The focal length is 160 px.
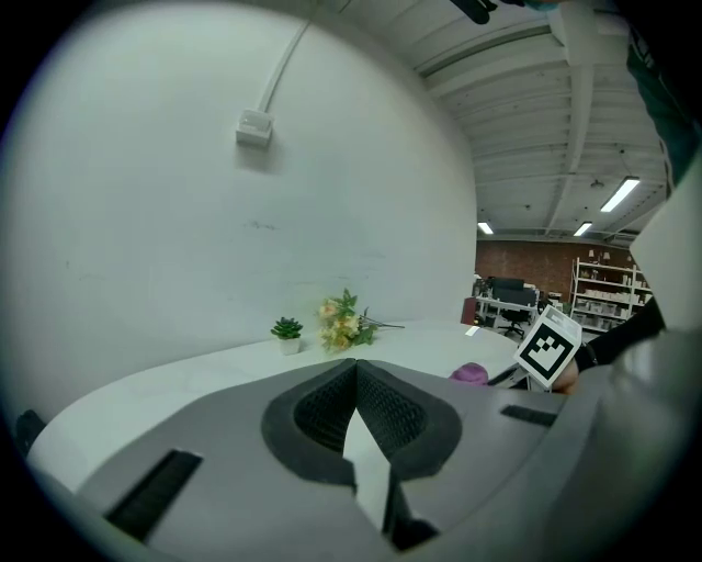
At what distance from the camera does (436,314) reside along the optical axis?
1.019 m

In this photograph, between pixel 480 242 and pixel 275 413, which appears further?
pixel 480 242

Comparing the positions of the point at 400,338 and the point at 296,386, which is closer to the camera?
the point at 296,386

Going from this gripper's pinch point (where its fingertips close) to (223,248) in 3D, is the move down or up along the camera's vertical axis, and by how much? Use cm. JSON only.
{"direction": "up", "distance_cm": 12.9}

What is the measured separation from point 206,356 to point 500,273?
5.954 m

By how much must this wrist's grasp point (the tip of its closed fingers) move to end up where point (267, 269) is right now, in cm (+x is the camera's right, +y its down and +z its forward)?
(-23.7, -8.0, 30.2)

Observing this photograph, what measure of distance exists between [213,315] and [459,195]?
5.444 ft

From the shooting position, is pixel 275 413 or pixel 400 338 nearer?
pixel 275 413

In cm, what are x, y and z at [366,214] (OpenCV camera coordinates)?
(5.2, -24.2, 59.1)

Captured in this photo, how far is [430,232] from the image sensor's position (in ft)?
2.886

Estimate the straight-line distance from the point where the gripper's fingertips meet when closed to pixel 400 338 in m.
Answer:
0.449

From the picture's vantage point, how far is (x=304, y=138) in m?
0.409

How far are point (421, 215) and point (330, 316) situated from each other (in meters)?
0.719

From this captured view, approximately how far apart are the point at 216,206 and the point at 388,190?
62.1cm

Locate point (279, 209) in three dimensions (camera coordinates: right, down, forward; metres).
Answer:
(-0.201, -0.192, 0.410)

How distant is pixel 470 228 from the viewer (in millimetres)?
1345

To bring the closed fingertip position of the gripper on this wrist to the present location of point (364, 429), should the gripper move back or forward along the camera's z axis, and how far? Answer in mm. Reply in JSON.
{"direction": "forward", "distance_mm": 83}

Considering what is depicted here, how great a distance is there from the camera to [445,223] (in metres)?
1.004

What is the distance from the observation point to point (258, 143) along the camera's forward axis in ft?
1.079

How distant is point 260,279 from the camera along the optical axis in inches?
15.87

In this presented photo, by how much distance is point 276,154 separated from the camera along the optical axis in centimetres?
37.6

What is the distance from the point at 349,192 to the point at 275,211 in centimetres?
26.2

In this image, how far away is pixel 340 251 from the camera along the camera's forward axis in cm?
54.3

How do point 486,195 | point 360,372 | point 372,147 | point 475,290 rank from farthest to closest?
point 475,290 > point 486,195 > point 372,147 > point 360,372

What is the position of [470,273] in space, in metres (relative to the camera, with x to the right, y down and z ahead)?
(1.149, -0.055, 1.430)

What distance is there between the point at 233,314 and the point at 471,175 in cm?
222.9

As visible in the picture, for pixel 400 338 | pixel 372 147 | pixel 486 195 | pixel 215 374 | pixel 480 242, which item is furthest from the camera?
pixel 480 242
